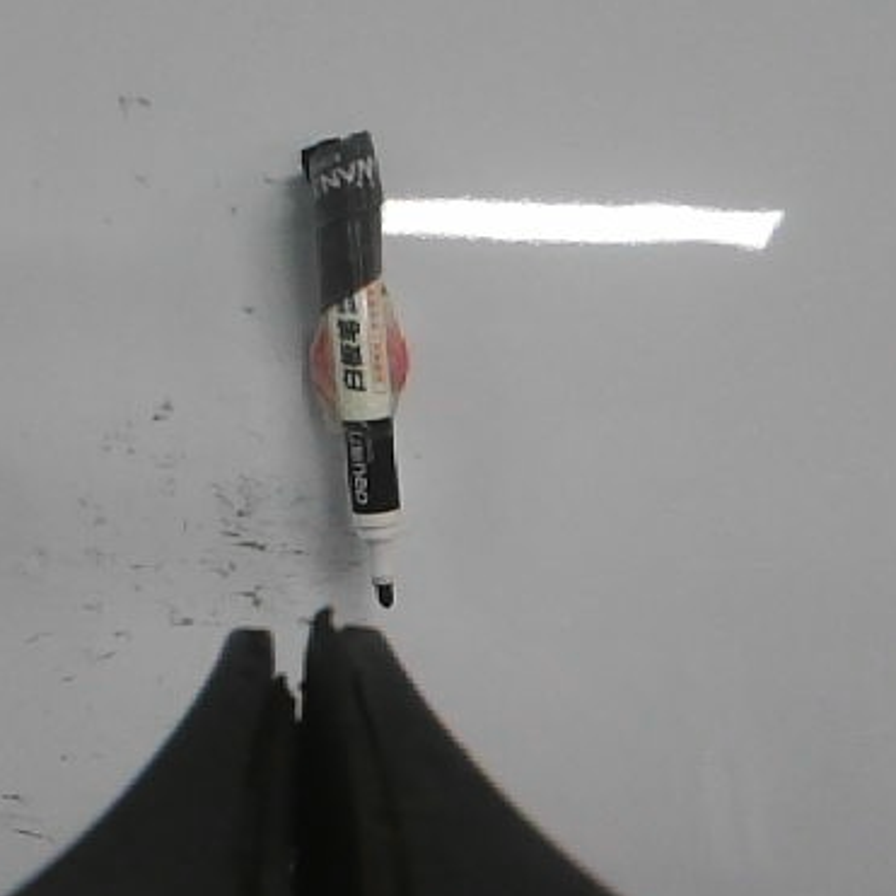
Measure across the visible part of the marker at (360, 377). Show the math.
Real size ≈ 11.8 cm
Edges: (349, 136), (368, 549)
Apparent size = sqrt((368 - 349)^2 + (549 - 136)^2) = 413 px
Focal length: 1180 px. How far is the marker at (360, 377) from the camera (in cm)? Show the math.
Distance from the camera = focal length * real size / apparent size = 1180 * 11.8 / 413 = 33.7 cm
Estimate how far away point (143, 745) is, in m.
0.382
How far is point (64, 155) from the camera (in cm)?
35.2
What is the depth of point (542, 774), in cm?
38.2
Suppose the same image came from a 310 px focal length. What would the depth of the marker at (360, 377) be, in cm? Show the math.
Distance from the camera = focal length * real size / apparent size = 310 * 11.8 / 413 = 8.9 cm
